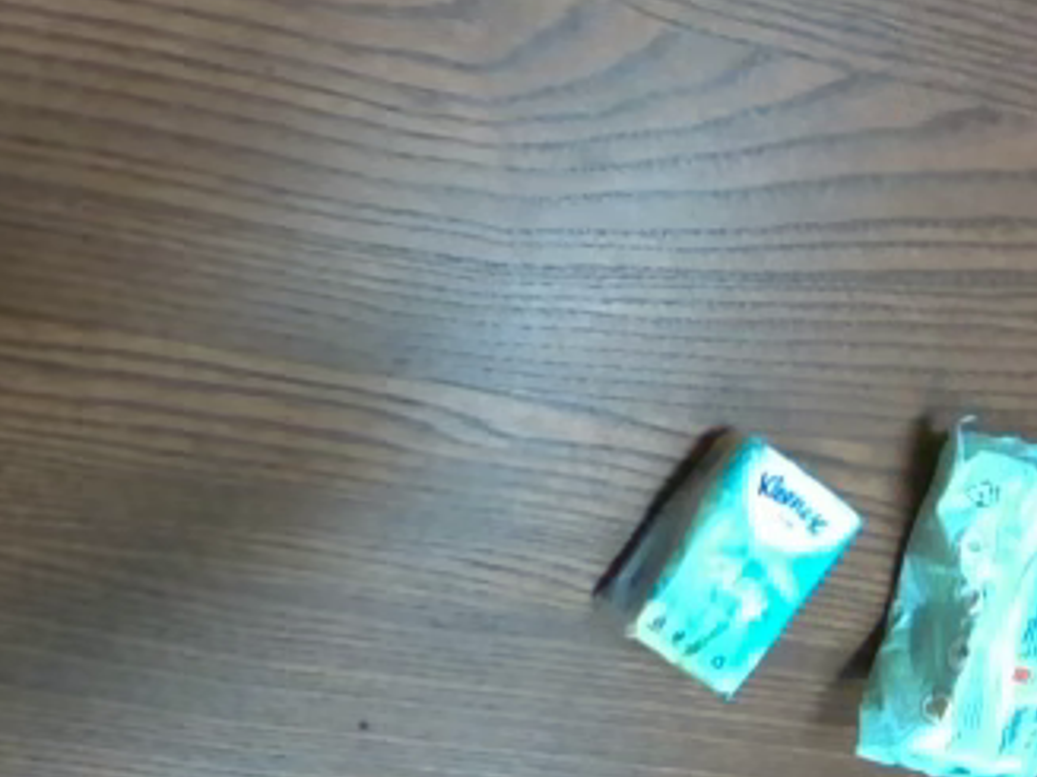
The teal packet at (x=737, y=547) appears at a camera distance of 32 cm.
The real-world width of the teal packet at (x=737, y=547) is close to 7 cm.
